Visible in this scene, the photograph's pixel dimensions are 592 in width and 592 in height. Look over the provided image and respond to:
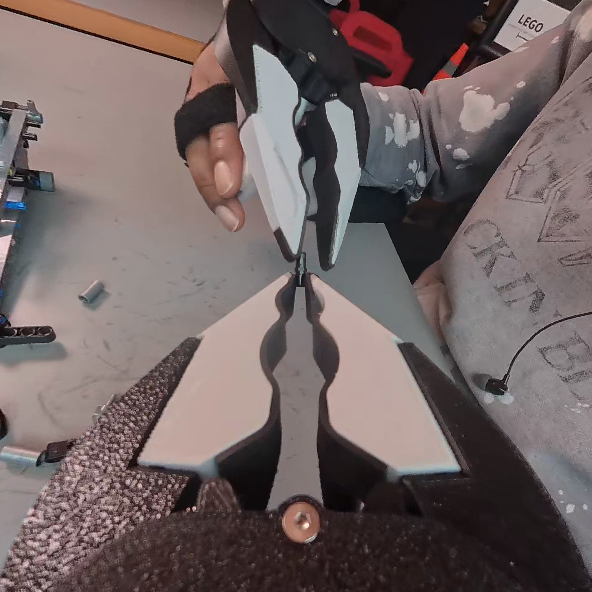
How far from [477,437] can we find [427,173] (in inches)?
15.04

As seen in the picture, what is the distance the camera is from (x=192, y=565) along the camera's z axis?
0.045m

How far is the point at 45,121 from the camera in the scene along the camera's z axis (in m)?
0.344

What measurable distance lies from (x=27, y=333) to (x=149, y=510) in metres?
0.186

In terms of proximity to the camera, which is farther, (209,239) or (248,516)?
(209,239)

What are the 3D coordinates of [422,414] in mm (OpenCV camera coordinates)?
(29, 27, 72)

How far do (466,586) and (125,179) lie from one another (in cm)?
36.5

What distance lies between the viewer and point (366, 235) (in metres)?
0.372

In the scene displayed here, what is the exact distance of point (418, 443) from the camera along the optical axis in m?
0.066

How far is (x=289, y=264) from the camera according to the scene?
11.98 inches

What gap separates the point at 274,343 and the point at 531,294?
0.224 m

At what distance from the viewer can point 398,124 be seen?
0.346 metres

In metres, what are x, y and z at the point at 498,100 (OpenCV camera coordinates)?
(0.197, -0.188, 0.322)

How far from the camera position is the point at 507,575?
0.143 ft

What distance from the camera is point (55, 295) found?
0.220 metres

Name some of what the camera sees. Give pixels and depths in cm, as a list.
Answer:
- small black pin (300, 265): 15.4 cm
- grey table (131, 225): 28.1 cm
